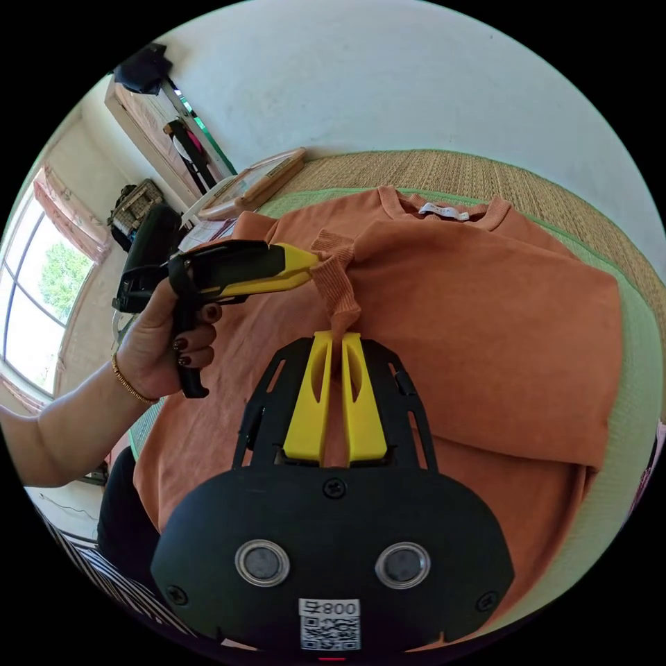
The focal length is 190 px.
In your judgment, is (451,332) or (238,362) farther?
(238,362)

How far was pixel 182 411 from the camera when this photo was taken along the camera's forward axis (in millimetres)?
239

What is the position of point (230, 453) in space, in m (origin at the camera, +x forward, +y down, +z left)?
(0.191, 0.138, 0.128)

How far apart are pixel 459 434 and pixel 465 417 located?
0.050 ft

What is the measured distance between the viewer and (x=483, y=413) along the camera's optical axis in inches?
5.08

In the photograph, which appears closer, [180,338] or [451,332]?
[180,338]

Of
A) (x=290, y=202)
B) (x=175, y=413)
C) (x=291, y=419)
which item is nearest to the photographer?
(x=291, y=419)

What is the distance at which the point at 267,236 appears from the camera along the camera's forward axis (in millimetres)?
325

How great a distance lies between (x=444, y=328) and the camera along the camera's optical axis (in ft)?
0.545

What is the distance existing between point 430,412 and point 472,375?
4.9cm

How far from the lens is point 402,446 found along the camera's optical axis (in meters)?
0.061

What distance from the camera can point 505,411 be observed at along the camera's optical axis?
122 millimetres

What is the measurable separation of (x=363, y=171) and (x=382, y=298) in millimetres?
399

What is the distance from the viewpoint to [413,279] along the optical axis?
0.627 feet

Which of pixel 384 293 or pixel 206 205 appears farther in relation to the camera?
pixel 206 205

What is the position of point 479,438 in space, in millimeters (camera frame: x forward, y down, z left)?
(123, 83, -118)

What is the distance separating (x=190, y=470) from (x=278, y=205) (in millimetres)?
576

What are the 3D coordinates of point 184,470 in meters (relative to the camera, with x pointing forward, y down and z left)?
(0.195, 0.194, 0.224)

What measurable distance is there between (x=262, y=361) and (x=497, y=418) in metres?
0.253

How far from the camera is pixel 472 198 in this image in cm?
23.2

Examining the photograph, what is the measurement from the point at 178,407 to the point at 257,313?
205 mm

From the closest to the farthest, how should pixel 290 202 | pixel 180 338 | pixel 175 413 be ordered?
1. pixel 180 338
2. pixel 175 413
3. pixel 290 202

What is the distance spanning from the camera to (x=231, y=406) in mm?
217
